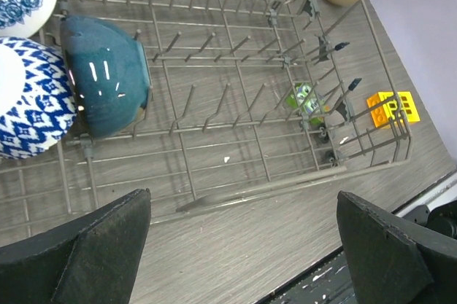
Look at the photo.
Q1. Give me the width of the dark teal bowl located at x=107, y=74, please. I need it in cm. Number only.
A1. 7.0

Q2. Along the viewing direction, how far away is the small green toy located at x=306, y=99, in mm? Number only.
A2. 496

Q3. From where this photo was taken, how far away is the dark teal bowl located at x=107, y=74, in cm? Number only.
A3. 27.5

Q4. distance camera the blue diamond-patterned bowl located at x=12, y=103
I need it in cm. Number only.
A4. 25.5

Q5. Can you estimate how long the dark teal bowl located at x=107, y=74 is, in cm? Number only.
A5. 10.5

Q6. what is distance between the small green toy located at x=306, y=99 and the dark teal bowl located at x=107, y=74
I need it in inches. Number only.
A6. 12.2

